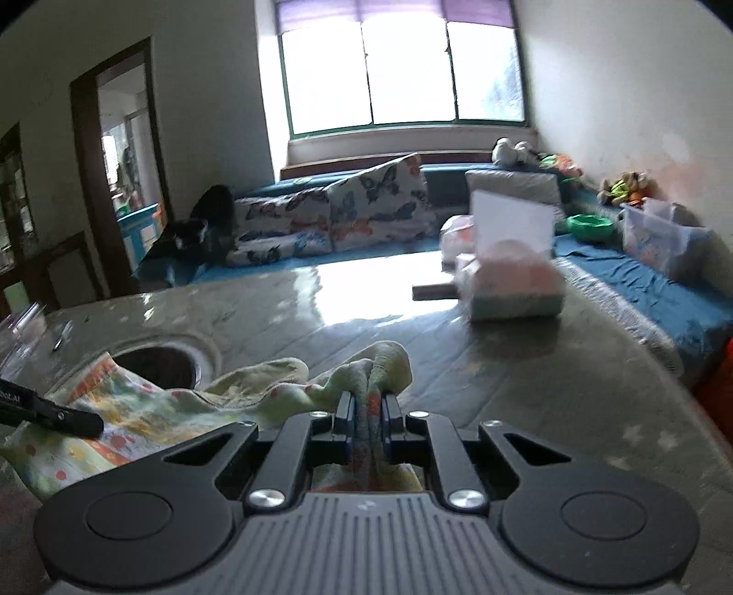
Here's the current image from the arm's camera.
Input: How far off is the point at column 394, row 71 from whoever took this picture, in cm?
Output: approx. 227.6 cm
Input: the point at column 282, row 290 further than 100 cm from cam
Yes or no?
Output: no
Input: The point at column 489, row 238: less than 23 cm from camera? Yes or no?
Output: no
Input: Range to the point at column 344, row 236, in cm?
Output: approx. 181.3 cm
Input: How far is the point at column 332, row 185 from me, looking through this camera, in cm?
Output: approx. 184.9 cm
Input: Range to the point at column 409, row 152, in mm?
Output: approx. 2452 mm
